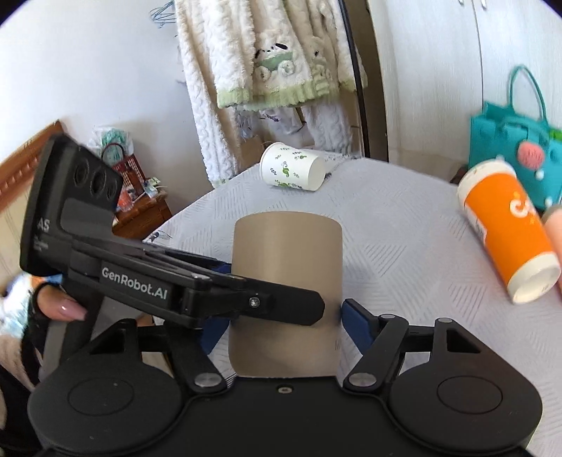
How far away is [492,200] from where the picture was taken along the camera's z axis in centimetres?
19.1

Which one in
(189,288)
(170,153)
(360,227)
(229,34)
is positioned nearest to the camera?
(189,288)

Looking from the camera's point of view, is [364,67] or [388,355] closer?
[388,355]

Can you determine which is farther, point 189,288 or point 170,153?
point 170,153

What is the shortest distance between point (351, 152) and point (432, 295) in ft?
3.283

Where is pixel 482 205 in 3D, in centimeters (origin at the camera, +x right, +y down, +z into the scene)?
(19.8, -4.0, 20.3)

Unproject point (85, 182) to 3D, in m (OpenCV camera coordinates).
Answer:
(-0.126, -0.039, 0.126)

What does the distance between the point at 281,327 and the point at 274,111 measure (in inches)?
49.58

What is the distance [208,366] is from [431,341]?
0.075 metres

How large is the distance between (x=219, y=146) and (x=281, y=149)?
62.4 cm

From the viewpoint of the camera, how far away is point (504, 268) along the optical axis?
0.562 feet

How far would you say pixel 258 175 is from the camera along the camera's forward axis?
45.0 centimetres

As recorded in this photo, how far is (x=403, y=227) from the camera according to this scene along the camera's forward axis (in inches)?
10.94

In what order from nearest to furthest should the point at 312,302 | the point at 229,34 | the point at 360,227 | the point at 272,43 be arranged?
1. the point at 312,302
2. the point at 360,227
3. the point at 229,34
4. the point at 272,43

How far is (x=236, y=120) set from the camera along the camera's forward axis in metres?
0.920

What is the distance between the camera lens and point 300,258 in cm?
12.6

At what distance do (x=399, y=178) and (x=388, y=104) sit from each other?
1.936 feet

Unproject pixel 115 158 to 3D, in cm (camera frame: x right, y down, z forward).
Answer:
(-80.3, -41.2, 100.6)

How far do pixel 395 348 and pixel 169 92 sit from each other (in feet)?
5.049

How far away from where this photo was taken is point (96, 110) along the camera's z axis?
93.7 cm

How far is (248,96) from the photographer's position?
0.598 m

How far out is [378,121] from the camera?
1063 millimetres
